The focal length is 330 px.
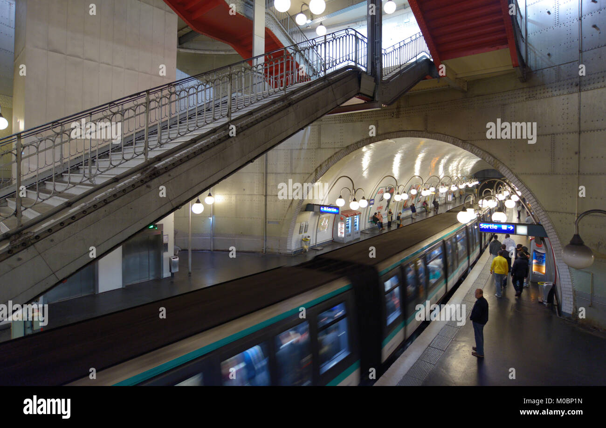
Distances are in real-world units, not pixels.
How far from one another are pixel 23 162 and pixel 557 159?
42.4ft

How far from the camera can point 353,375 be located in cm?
460

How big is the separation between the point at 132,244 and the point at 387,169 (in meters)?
12.6

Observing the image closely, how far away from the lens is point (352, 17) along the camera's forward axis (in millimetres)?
15844

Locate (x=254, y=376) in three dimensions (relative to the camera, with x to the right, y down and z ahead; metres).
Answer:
(-0.45, 1.50, 3.07)

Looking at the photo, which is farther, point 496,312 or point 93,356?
point 496,312

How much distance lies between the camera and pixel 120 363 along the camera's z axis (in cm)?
231

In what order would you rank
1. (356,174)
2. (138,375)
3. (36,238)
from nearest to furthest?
(138,375)
(36,238)
(356,174)

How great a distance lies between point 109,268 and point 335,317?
321 inches

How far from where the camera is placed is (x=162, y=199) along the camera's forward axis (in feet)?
14.5

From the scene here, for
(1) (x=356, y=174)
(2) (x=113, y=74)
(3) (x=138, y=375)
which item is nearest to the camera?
(3) (x=138, y=375)

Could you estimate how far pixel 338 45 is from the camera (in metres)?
9.81

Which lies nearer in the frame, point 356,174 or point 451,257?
point 451,257

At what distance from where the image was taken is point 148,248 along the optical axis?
11.0 meters

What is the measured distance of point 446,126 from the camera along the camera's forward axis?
10438mm

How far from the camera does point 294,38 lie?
1537 centimetres

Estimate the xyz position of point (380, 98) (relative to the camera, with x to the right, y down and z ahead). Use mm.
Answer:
(2022, -3012, 8648)

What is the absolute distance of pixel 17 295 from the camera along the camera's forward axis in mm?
3178

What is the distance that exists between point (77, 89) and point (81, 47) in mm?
1167

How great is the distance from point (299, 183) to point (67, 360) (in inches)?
474

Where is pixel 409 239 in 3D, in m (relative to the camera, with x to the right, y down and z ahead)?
(2.66, 0.63, 8.27)

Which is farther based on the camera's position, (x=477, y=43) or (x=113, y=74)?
(x=113, y=74)

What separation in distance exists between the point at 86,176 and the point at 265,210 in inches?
371
